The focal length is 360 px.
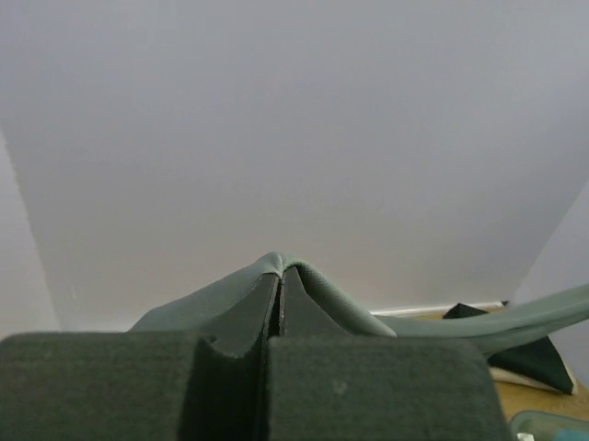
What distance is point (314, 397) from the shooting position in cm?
2.9

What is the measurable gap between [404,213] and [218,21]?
1.734ft

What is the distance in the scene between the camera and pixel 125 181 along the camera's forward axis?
0.61m

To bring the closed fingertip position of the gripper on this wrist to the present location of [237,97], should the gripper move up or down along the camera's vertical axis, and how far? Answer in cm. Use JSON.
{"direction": "up", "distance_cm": 22.5}

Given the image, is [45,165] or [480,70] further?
[480,70]

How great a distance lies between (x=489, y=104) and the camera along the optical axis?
2.314 ft

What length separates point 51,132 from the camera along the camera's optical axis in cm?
53.9

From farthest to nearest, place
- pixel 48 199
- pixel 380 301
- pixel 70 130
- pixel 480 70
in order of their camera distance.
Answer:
1. pixel 380 301
2. pixel 480 70
3. pixel 48 199
4. pixel 70 130

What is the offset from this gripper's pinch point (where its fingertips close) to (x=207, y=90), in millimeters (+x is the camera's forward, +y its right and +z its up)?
(415, -134, 230)

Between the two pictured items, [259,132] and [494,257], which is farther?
[494,257]

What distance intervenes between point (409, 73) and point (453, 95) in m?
0.11

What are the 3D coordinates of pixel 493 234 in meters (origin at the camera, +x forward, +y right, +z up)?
(0.918, 0.505, -0.025)

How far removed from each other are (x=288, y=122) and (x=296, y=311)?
0.57 metres

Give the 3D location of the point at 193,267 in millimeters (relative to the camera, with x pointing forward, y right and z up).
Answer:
(741, -212, -88)

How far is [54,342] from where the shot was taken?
1.30 inches

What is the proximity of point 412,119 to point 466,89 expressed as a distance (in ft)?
0.38

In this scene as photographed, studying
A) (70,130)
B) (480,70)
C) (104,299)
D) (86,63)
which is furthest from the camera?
(104,299)

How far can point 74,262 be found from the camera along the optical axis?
0.67 m

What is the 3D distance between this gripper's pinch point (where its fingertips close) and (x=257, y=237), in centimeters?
59.4

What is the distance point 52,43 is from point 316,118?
0.40 meters

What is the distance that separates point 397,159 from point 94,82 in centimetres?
54.1

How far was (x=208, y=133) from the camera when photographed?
23.66 inches

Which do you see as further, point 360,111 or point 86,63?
point 360,111

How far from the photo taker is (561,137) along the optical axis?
0.80m

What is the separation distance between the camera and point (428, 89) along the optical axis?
0.66 m

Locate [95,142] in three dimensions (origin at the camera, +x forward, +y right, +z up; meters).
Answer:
(0.563, -0.318, 0.130)

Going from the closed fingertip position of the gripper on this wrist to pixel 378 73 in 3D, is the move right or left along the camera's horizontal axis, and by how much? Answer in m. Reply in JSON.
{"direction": "right", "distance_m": 0.147}
